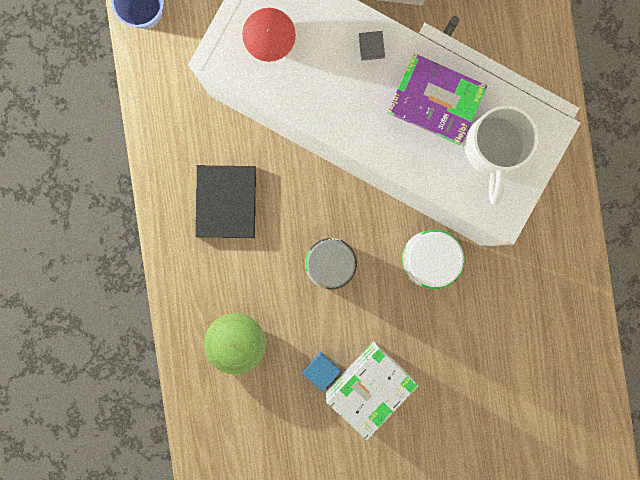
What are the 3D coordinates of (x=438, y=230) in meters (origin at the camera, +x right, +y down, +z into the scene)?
(0.150, -0.012, 1.968)

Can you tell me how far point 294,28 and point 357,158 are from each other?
164 mm

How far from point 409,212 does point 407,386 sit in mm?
269

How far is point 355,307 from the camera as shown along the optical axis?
6.703 ft

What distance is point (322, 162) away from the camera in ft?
6.71

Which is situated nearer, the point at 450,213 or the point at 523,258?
the point at 450,213

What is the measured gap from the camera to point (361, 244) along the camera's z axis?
204.4 centimetres

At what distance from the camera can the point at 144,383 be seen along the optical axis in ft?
8.95

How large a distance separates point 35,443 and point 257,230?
881mm

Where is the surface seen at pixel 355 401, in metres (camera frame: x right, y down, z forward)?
(0.043, 0.196, 1.881)

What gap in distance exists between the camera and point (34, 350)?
272.8cm

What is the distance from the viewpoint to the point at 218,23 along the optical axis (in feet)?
5.82

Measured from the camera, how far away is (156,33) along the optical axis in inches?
80.60

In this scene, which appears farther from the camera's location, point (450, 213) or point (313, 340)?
point (313, 340)

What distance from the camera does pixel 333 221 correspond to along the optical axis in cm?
204.4

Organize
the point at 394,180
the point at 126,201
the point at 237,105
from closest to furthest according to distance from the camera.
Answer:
1. the point at 394,180
2. the point at 237,105
3. the point at 126,201

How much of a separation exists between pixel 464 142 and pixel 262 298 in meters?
0.41
